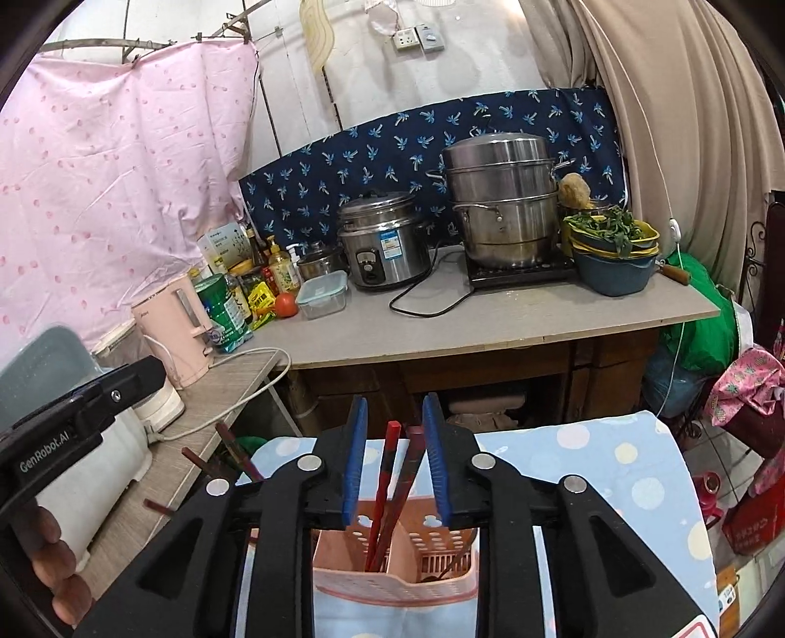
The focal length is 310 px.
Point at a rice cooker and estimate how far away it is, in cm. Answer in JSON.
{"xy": [380, 229], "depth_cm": 78.1}
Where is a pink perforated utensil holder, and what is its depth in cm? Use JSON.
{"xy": [421, 552], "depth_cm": 25.5}
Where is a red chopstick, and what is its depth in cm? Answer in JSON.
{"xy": [393, 428], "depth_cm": 18.8}
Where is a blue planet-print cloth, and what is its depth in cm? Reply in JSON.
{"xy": [631, 459], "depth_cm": 27.9}
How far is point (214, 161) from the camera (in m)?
0.839
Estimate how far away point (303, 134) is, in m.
1.002
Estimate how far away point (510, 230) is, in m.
0.641
